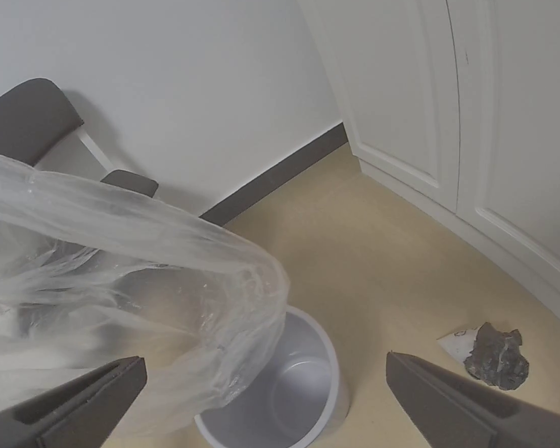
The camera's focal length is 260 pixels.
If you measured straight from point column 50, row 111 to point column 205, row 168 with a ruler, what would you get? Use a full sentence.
The actual distance between point column 50, row 111 and point column 205, row 168 is close to 51.3 centimeters.
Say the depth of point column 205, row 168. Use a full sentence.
Measured from the camera, point column 205, row 168 is 87.4 centimeters away.
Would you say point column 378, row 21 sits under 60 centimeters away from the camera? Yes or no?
Yes.
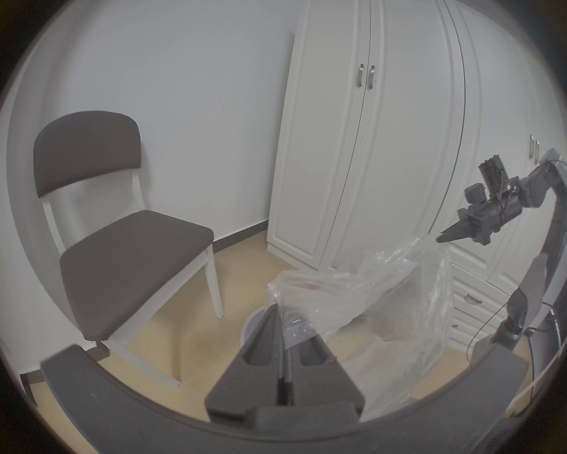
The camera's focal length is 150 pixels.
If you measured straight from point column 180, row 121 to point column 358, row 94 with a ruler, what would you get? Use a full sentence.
The actual distance between point column 180, row 121 and point column 358, row 94 is close to 75.4 centimeters.
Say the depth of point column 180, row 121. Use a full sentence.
Measured from the camera, point column 180, row 121 is 49.7 centimeters away.
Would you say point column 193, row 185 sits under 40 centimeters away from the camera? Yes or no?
No.
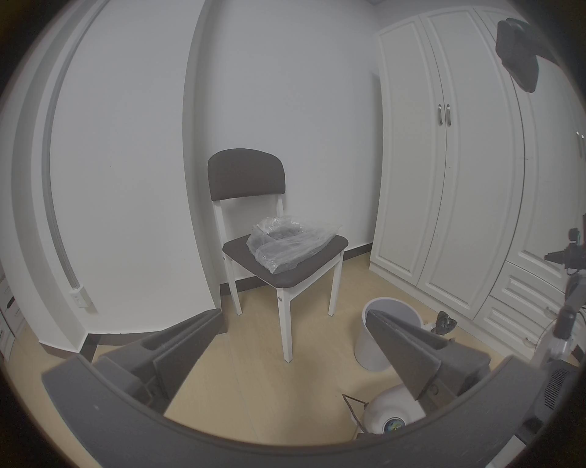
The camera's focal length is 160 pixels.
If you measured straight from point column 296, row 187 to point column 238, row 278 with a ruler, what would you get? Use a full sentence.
The actual distance between point column 296, row 187 and point column 238, row 278 is close to 65.5 centimeters.
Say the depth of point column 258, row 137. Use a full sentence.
Measured from the camera, point column 258, row 137 is 72.3 centimeters away.
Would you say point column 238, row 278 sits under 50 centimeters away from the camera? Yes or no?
No.
